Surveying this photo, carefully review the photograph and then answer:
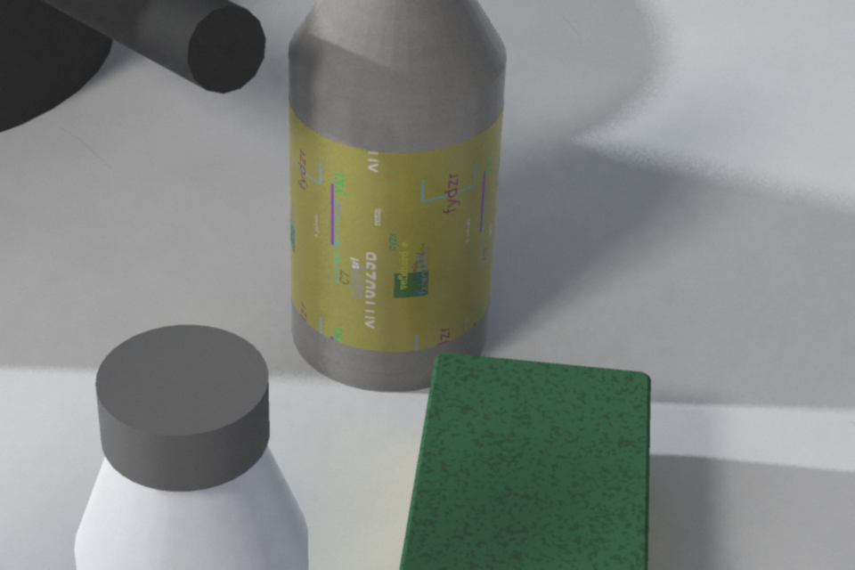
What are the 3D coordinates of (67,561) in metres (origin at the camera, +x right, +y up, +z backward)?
(-0.091, -0.070, -0.453)

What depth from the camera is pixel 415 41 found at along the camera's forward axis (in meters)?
0.452

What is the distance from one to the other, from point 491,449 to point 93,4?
154 millimetres

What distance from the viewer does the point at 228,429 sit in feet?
0.995

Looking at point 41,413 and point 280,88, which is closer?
point 41,413

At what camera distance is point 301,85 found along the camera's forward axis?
0.465 m

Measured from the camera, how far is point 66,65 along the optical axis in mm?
623

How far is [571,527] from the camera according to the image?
42.2cm

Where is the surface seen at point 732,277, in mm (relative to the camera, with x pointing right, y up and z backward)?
(96, 2, -560)

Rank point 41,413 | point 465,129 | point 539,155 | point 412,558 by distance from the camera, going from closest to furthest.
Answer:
point 412,558 → point 465,129 → point 41,413 → point 539,155

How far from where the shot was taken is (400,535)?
18.29 inches

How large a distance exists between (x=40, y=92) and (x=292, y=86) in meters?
0.175

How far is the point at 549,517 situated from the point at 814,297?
0.544 ft

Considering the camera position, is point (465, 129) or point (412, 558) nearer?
point (412, 558)

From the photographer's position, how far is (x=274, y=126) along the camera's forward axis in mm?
621

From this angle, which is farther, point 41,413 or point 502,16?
point 502,16

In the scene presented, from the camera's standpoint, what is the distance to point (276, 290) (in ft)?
1.792

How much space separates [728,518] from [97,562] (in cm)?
20.6

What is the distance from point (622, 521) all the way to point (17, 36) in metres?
0.287

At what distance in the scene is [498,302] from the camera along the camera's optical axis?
0.546 metres

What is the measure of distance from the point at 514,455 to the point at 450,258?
0.069 metres

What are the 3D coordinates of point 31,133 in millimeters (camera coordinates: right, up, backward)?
(-136, 52, -612)

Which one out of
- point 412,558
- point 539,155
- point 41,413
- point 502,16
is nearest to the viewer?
point 412,558
